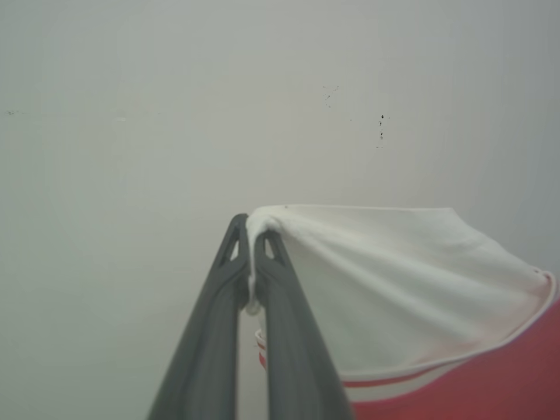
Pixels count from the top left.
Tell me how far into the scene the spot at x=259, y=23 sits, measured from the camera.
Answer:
14.8 inches
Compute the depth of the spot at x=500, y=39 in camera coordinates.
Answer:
17.2 inches
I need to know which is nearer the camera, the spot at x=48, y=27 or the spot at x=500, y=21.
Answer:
the spot at x=48, y=27
